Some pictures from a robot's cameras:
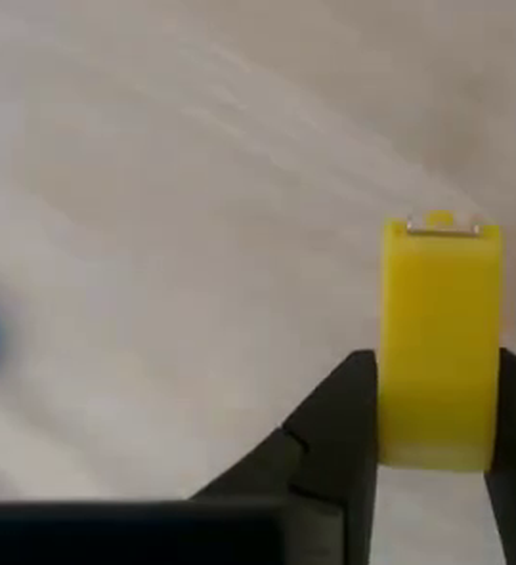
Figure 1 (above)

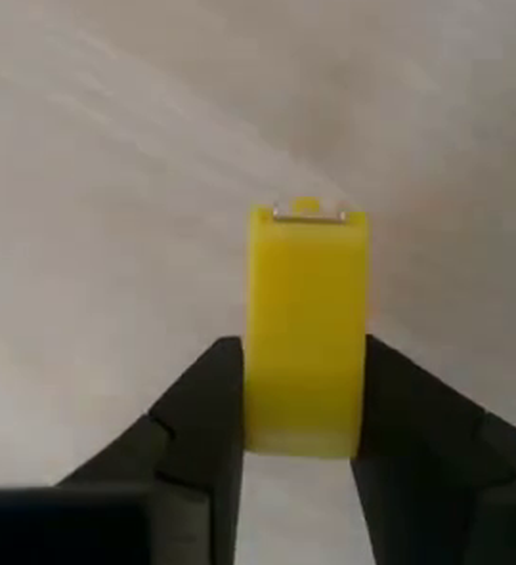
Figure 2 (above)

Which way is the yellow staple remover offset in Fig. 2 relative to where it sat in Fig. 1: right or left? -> left
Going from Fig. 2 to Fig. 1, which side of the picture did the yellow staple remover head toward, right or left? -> right
